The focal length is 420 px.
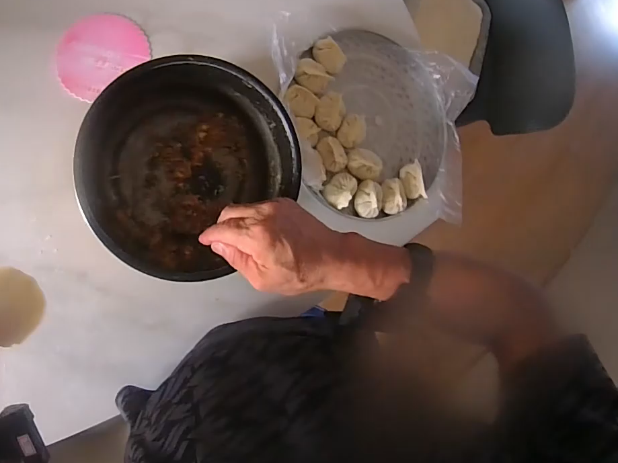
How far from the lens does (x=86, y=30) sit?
1.489 feet

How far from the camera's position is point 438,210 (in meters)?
0.620

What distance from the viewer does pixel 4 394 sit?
454 mm

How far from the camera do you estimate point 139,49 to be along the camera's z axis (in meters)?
0.484

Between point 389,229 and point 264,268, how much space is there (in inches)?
12.10

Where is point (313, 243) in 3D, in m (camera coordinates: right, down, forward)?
(0.004, 0.011, 0.361)

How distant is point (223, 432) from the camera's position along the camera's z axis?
0.279 metres

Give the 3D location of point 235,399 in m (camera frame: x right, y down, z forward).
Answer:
(-0.052, 0.137, 0.313)

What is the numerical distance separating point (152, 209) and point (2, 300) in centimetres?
23.7

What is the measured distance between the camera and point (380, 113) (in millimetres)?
619

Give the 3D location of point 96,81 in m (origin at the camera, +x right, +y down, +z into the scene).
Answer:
(-0.271, -0.201, 0.468)

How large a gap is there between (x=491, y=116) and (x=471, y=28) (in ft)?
0.797

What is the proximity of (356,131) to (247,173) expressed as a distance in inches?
6.82

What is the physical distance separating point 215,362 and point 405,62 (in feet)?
1.758

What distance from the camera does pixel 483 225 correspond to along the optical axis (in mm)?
2073

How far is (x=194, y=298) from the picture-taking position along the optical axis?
1.779ft

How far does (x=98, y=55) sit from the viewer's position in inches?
18.35

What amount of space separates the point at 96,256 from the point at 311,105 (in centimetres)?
36.3
